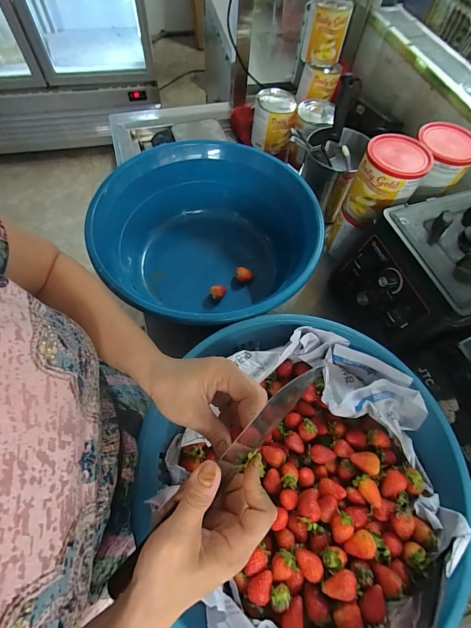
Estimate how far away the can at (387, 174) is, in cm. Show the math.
Endpoints: (401, 134), (362, 225)
Physical span ≈ 16.8 cm
Span in pixels = √((401 - 362)² + (225 - 134)²) = 99 px
Focal length ≈ 300 px
Depth = focal length × physical span / span in pixels = 300 × 16.8 / 99 = 50.9 cm
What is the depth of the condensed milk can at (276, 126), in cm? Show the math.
Endpoints: (279, 88), (268, 153)
Physical span ≈ 16.4 cm
Span in pixels = √((279 - 268)² + (153 - 88)²) = 66 px
Depth = focal length × physical span / span in pixels = 300 × 16.4 / 66 = 74.5 cm
